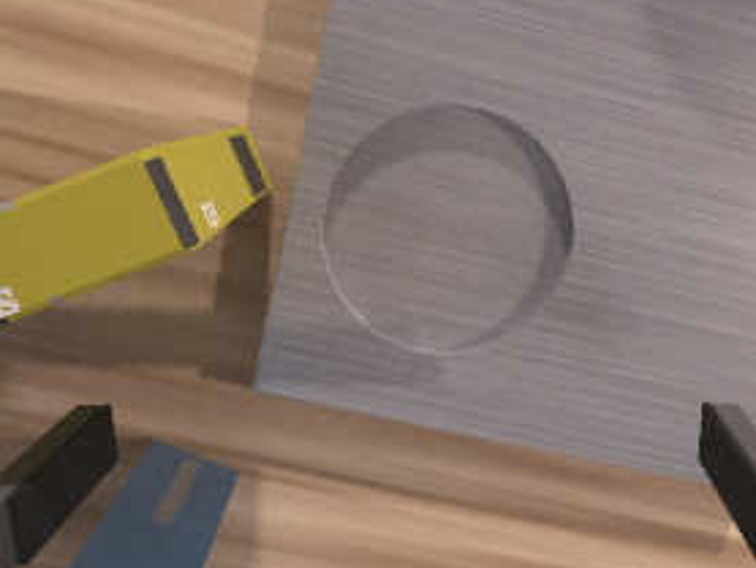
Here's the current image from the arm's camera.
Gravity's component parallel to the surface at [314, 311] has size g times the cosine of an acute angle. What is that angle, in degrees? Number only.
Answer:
90
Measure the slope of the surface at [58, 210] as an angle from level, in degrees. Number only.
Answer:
0
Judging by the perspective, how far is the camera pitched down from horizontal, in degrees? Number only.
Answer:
78
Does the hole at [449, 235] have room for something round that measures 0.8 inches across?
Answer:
yes
